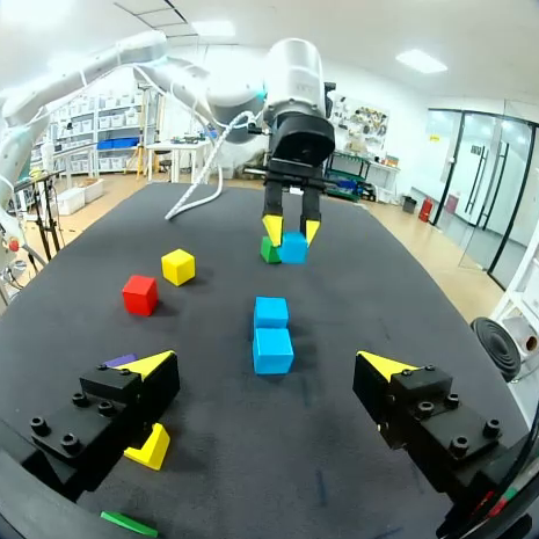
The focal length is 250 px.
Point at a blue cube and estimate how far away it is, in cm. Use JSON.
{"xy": [271, 342], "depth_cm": 20.0}
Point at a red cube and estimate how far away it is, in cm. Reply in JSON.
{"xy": [140, 290], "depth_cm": 22.3}
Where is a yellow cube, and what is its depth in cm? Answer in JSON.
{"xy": [179, 263], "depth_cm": 27.4}
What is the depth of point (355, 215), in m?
0.642
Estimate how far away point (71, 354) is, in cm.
16.6
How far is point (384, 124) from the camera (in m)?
3.709
